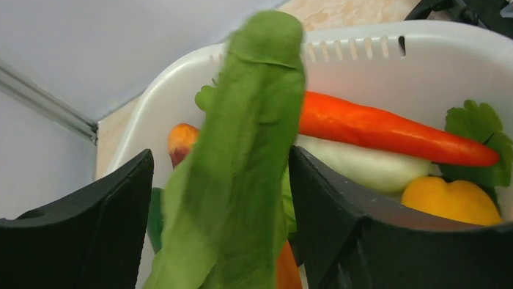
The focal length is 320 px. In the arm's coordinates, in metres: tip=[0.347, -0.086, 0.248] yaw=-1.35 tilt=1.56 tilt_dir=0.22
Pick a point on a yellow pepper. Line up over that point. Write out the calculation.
Yellow pepper: at (454, 200)
Going straight down, the gripper lands at: (223, 154)
Error right in the image ≈ 0.102 m
Error up in the image ≈ 0.018 m, after correcting for the viewing angle (in raw pixels, the point is below the landing spot)
Image right, in the arm's axes = (cos(yaw), sin(yaw)) = (cos(-1.35), sin(-1.35)) = (0.219, -0.976)
Image up, in the arm's axes = (-sin(yaw), cos(yaw)) = (0.976, 0.219)
Move = error right × image right + error up × image up = 0.102 × (0.219, -0.976) + 0.018 × (0.976, 0.219) = (0.040, -0.096) m
Goal = tip + move = (0.347, -0.086) + (0.040, -0.096) = (0.387, -0.182) m
Distance to move = √(0.040² + (-0.096)²) = 0.104 m
Lined up before moving (within 0.02 m)? 0.104 ≥ 0.02, so no
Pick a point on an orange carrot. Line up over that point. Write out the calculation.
Orange carrot: at (340, 120)
Going straight down, the gripper lands at: (223, 154)
Error right in the image ≈ 0.044 m
Error up in the image ≈ 0.093 m
Image right, in the arm's axes = (cos(yaw), sin(yaw)) = (cos(-1.35), sin(-1.35)) = (0.219, -0.976)
Image up, in the arm's axes = (-sin(yaw), cos(yaw)) = (0.976, 0.219)
Move = error right × image right + error up × image up = 0.044 × (0.219, -0.976) + 0.093 × (0.976, 0.219) = (0.100, -0.023) m
Goal = tip + move = (0.347, -0.086) + (0.100, -0.023) = (0.447, -0.109) m
Distance to move = √(0.100² + (-0.023)²) = 0.103 m
Lined up before moving (within 0.02 m)? 0.103 ≥ 0.02, so no
